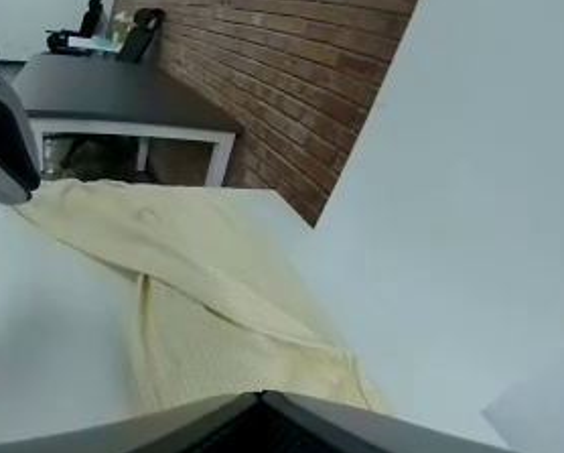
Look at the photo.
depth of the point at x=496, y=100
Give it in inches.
12.9 in.
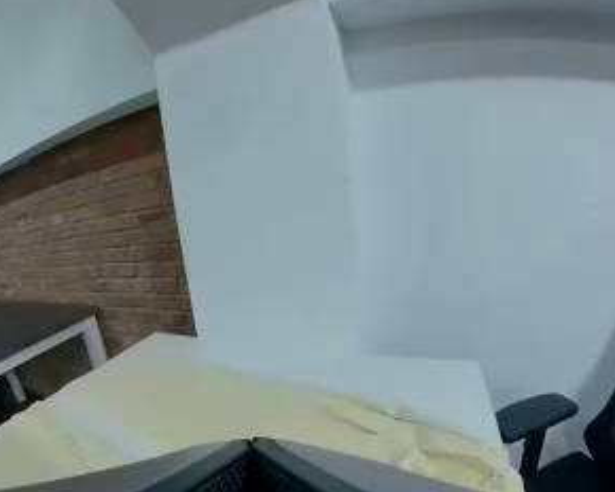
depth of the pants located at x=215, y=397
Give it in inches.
20.2 in.
